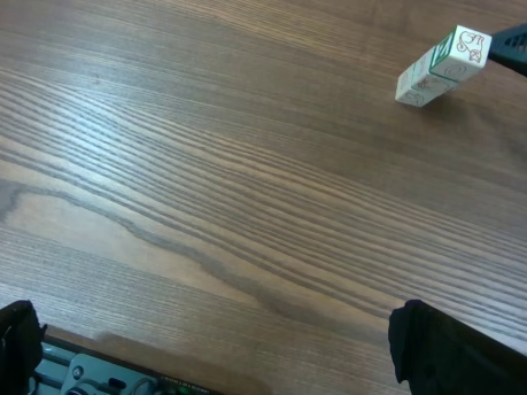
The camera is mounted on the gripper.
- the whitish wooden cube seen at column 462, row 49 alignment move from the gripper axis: 7.7 inches to the right; 1.6 inches up.
